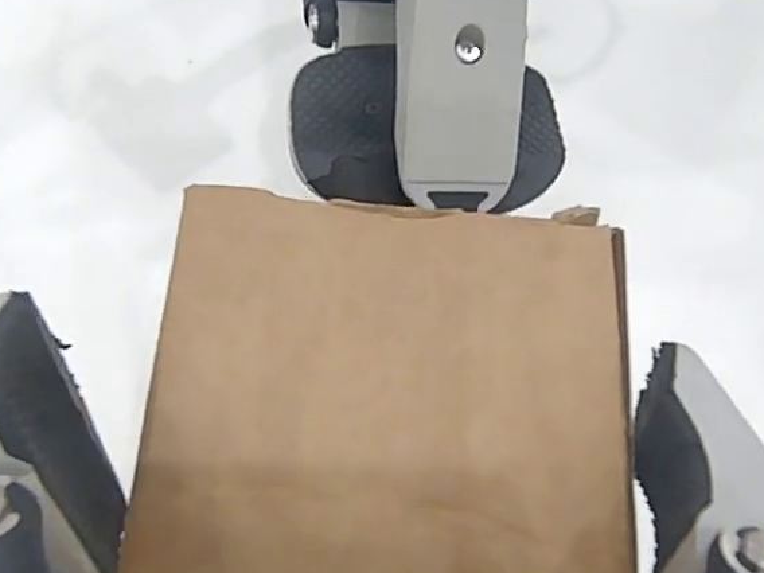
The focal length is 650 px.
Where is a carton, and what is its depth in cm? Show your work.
Location: (386, 431)
Endpoints: (145, 421), (630, 461)
Size in pixels = sqrt((630 - 145)^2 + (461 - 421)^2) = 487 px
Real size ≈ 8.0 cm
Depth = focal length * real size / size in pixels = 650 * 8.0 / 487 = 10.7 cm
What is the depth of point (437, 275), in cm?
11.5
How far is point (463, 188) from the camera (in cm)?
11.6
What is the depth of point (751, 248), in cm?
22.9
